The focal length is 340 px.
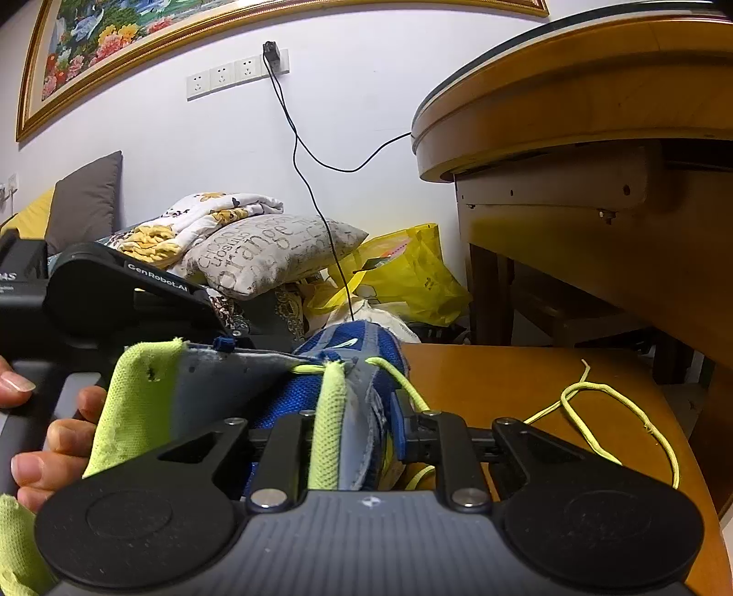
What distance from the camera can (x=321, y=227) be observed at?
67.8 cm

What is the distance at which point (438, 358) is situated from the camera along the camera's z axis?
1.156 feet

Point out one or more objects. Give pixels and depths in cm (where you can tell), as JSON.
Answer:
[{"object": "black cable", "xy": [295, 166]}, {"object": "yellow plastic bag", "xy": [412, 275], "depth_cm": 74.3}, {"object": "round wooden table", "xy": [573, 115], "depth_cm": 16.8}, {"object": "lace strand", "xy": [403, 381]}, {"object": "wooden board", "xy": [504, 381], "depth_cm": 28.9}]

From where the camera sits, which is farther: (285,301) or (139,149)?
(139,149)

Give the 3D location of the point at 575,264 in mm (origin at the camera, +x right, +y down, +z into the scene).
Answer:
(227, -59, 327)

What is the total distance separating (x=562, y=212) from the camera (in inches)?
12.25

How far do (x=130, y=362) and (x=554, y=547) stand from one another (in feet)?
0.372

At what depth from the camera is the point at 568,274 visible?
35.4 cm

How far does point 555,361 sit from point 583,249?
0.390 ft

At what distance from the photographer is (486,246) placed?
0.648 meters

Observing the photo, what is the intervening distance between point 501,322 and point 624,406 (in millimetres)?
728

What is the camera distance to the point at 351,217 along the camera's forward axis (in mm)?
968

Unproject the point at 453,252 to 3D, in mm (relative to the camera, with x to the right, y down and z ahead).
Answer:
(241, -187, 963)

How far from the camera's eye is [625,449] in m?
0.172

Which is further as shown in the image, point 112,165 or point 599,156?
point 112,165

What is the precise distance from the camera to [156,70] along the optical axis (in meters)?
0.771

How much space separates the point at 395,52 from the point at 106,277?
1.086 m

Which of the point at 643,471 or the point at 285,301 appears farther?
the point at 285,301
